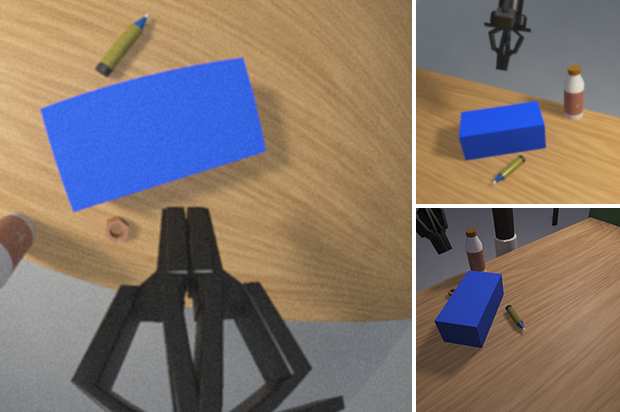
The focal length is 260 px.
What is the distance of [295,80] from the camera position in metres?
0.314

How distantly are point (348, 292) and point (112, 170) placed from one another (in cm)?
53.4

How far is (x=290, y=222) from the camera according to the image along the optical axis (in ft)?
1.213

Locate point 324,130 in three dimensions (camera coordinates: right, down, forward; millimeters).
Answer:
(183, -108, 351)

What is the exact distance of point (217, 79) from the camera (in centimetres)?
20.9

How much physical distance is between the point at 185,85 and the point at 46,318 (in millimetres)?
1335

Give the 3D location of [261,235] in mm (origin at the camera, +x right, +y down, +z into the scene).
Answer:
(78, 42, 357)

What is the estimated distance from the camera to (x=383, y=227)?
0.475 metres

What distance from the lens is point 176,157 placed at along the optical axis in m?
0.215

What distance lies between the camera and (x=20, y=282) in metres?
0.952

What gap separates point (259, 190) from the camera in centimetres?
33.7

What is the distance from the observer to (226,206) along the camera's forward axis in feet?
1.068

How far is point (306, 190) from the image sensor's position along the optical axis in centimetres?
36.6

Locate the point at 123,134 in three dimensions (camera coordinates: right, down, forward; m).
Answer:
(-0.066, -0.058, 0.195)
